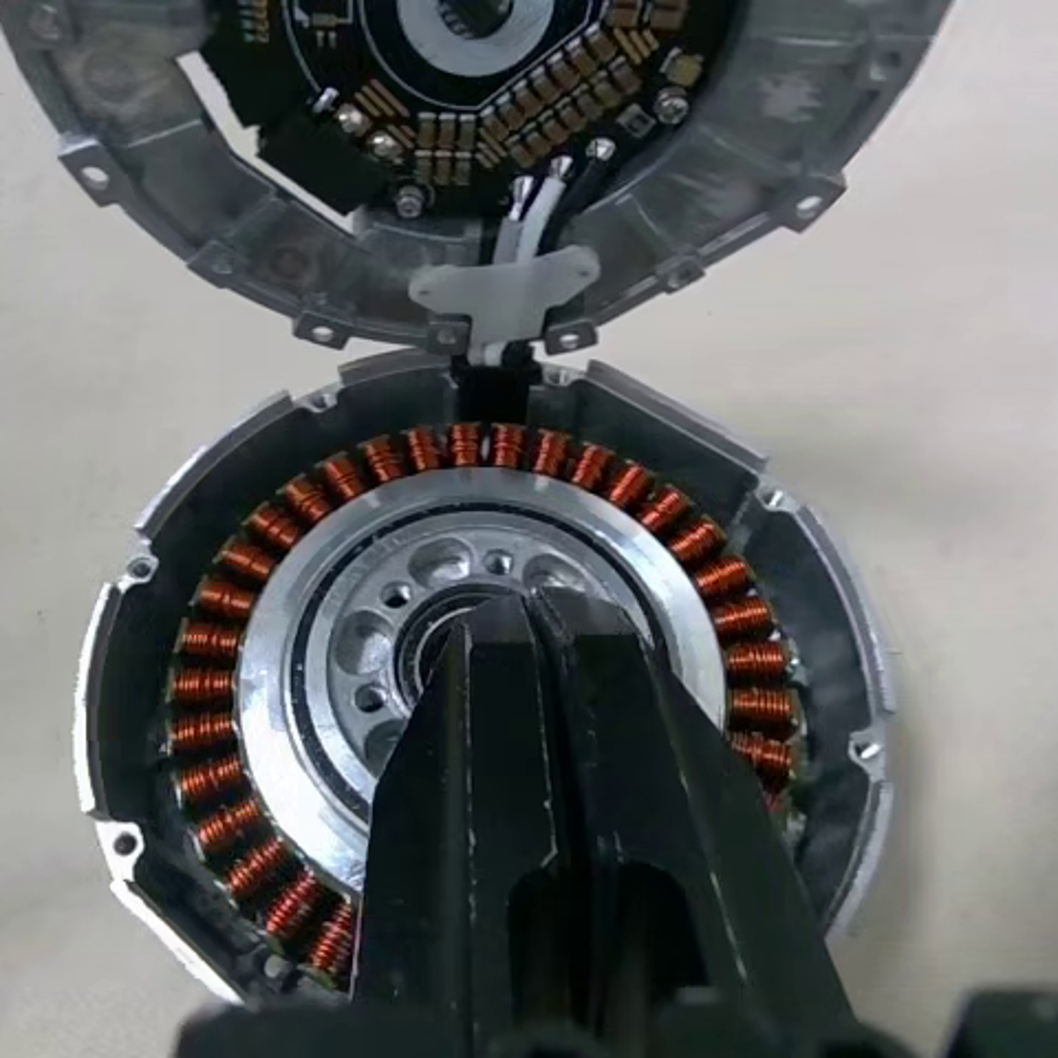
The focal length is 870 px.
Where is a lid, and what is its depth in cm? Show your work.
Location: (642, 137)
Endpoints: (78, 177), (843, 177)
Span in pixels = 843 - 78 = 765 px
True span: about 8.2 cm
Depth = focal length * true span / span in pixels = 870 * 8.2 / 765 = 9.3 cm
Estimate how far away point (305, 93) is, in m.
0.09
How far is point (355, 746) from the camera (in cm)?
10.4
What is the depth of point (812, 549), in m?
0.12
